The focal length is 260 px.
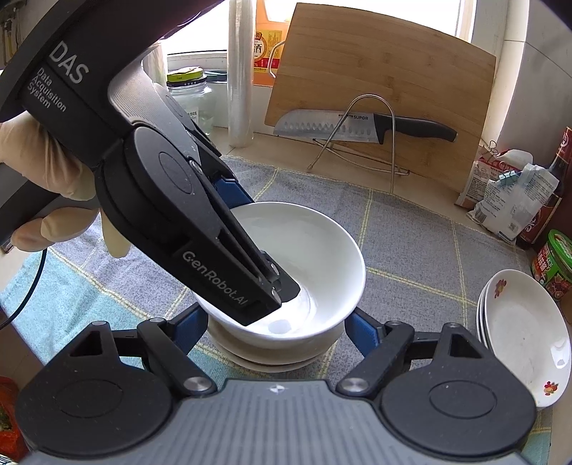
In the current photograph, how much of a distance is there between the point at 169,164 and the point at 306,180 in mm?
345

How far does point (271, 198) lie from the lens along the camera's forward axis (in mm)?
375

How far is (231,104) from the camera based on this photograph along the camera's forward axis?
17.14 inches

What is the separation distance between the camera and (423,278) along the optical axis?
0.939ft

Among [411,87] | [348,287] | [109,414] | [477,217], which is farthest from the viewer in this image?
[477,217]

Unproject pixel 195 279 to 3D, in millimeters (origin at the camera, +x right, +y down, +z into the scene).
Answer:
(-27, 11, 85)

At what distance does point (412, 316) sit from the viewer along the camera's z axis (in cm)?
25.0

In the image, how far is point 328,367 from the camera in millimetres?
214

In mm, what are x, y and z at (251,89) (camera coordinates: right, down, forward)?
(-45, -278, 419)

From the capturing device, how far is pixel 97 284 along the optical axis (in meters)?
0.254

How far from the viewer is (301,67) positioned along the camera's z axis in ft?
1.227

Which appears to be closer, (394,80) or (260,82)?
(394,80)

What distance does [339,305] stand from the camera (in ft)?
0.509

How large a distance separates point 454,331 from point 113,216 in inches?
4.63

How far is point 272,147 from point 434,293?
1.267 feet

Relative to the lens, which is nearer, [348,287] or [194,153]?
[194,153]

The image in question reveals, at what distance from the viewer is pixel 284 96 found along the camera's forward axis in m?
0.405

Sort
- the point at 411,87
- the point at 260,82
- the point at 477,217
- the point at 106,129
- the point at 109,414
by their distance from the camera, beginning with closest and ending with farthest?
the point at 109,414 → the point at 106,129 → the point at 411,87 → the point at 477,217 → the point at 260,82

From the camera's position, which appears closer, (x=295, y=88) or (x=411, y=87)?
(x=411, y=87)

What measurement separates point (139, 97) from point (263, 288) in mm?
91

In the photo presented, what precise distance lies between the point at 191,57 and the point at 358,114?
51.8cm

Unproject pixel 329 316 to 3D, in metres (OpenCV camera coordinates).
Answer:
(0.033, 0.044, 0.158)

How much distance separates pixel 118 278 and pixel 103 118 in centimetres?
25.1
